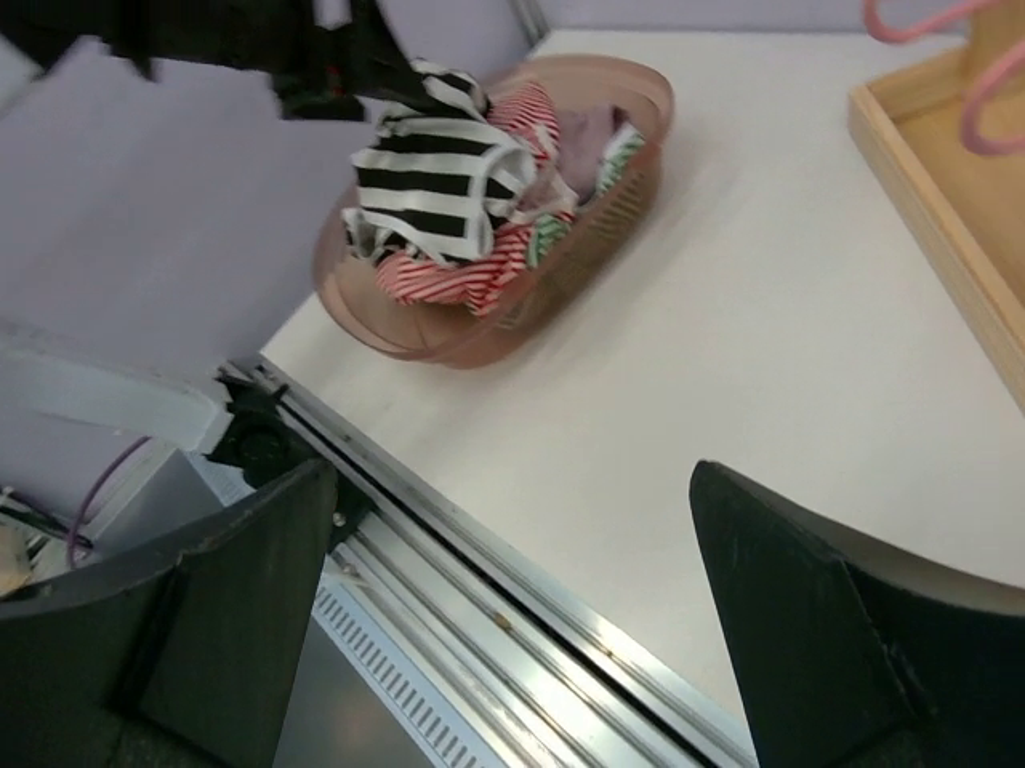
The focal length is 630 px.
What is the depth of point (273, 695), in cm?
11.2
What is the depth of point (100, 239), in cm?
73.5
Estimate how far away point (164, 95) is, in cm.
72.4
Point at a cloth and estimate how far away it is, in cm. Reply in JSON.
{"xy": [442, 176], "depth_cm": 59.7}
